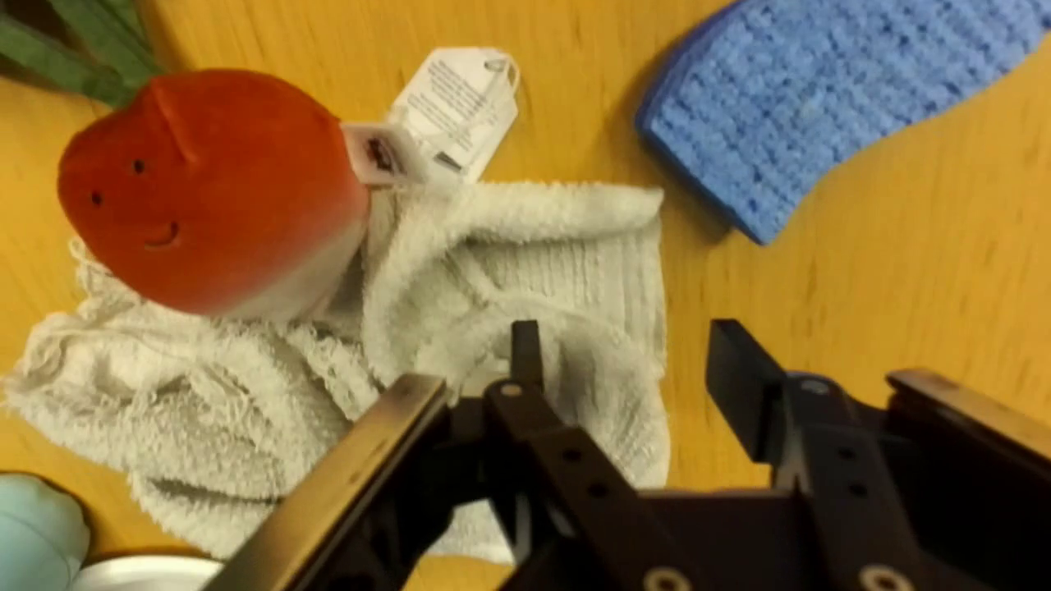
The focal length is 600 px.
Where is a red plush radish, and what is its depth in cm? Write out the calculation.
Location: (214, 198)
Edge pixels: (172, 309), (272, 76)
Span in the image = sqrt((272 - 172)**2 + (309 - 76)**2) = 254 px
Actual span ~ 7.0 cm
Depth = focal length * actual span / span in the image = 600 * 7.0 / 254 = 16.5 cm
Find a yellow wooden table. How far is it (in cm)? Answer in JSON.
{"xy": [928, 286], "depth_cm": 24.1}
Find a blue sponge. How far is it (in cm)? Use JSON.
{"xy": [808, 102], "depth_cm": 18.6}
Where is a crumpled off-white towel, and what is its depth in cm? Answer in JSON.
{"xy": [205, 418], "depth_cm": 21.4}
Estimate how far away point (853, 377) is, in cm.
26.3
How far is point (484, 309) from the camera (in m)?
0.211
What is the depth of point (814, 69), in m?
0.182
